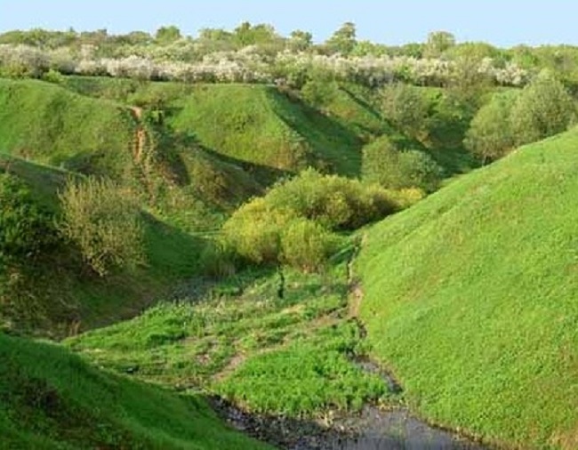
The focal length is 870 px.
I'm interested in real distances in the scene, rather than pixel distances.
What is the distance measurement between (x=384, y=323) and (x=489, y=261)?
19.5 ft

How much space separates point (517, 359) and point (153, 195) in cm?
4402

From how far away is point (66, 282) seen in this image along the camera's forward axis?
46281 millimetres

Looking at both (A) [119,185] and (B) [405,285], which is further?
(A) [119,185]

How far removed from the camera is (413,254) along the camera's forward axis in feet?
155

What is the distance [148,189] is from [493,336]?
42639 millimetres

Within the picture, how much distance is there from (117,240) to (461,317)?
64.9 ft

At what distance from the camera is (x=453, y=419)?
33.0m

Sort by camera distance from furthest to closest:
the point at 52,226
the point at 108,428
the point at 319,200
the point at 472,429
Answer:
the point at 319,200, the point at 52,226, the point at 472,429, the point at 108,428

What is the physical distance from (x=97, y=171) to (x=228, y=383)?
139 ft

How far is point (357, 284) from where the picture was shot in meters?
51.3

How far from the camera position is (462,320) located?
38.5m

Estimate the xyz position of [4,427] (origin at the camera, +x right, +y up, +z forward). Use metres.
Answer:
(-5.94, -4.23, 18.19)

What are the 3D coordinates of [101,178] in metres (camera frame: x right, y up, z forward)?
(-13.60, 3.39, 63.22)

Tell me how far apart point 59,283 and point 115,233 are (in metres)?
4.28

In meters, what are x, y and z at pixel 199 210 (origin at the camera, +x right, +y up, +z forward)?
(-7.43, 1.22, 72.38)

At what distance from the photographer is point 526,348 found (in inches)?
1380

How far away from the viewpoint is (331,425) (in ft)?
108

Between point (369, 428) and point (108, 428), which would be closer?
point (108, 428)

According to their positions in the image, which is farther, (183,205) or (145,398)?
(183,205)

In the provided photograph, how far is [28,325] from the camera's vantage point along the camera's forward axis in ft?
137

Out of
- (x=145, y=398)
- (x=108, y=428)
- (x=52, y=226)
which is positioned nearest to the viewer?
(x=108, y=428)

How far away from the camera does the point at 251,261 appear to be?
57.7 m
